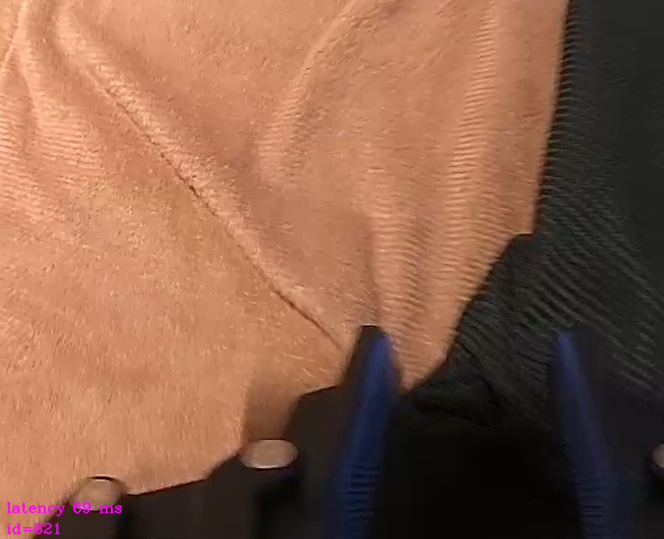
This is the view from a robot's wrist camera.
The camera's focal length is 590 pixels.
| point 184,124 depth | 149 millimetres |
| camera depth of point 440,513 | 125 millimetres |
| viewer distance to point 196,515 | 71 millimetres |
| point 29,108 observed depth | 149 millimetres |
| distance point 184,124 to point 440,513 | 114 millimetres |
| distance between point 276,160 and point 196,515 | 97 millimetres |
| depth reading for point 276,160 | 148 millimetres |
